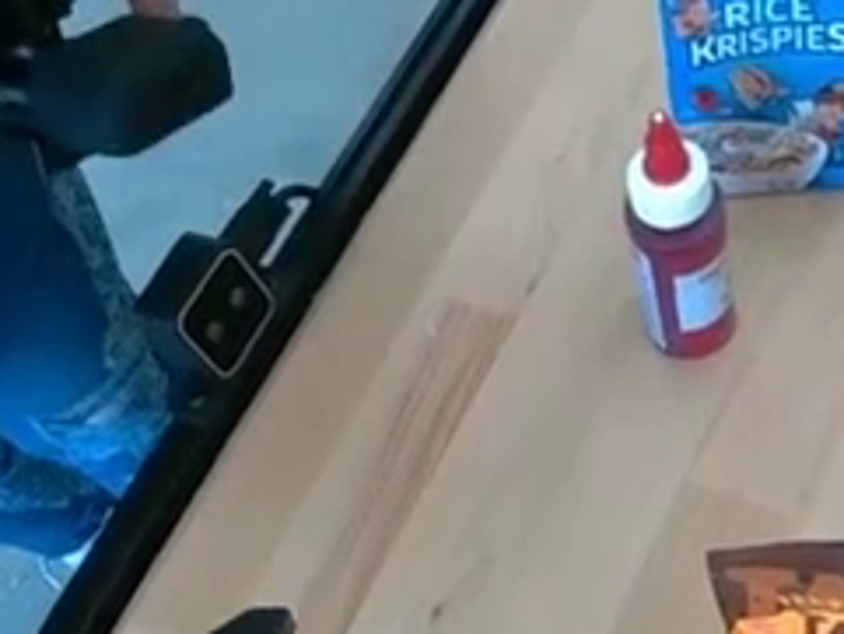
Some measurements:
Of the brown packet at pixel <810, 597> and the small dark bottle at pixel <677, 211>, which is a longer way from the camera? The small dark bottle is deeper.
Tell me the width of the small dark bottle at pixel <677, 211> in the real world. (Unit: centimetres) roughly 3.3 cm
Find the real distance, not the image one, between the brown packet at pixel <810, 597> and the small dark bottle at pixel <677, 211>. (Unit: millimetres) ~142 mm
